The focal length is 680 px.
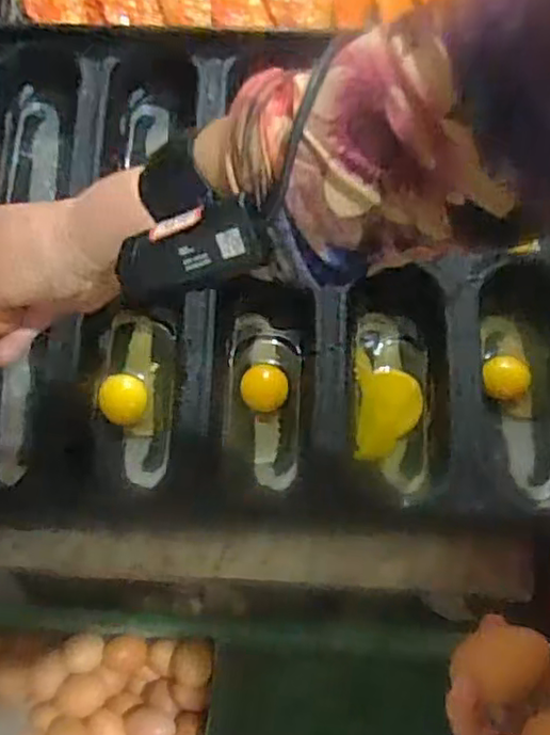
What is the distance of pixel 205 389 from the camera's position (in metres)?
0.494

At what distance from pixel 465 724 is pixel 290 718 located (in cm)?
51.9

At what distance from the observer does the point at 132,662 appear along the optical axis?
65.8 cm

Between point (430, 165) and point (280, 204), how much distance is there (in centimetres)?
6.9

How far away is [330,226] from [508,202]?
8.1 centimetres

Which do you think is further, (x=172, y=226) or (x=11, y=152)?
(x=11, y=152)

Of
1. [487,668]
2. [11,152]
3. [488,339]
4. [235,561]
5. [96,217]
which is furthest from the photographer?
[11,152]

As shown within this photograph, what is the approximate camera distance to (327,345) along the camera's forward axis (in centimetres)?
49.2

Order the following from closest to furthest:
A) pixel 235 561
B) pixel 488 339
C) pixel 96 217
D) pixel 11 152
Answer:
pixel 96 217 → pixel 235 561 → pixel 488 339 → pixel 11 152

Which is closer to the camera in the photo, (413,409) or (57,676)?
(413,409)

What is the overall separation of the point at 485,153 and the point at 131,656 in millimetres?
575

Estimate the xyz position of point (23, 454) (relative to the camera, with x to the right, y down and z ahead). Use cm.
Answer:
(-18.7, 7.0, 50.9)

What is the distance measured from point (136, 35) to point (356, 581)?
465 mm

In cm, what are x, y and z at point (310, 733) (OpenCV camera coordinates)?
(4.3, 44.7, 74.9)

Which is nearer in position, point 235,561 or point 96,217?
point 96,217

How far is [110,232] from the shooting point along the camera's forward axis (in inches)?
15.07

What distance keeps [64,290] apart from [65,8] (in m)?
0.376

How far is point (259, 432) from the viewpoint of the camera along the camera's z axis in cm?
50.2

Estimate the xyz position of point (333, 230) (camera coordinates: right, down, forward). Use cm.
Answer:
(2.8, -6.0, 34.3)

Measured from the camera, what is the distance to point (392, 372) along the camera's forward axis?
0.514 metres

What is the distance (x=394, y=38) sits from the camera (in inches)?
12.25

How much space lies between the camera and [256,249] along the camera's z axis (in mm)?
333

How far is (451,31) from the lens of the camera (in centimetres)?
29.5
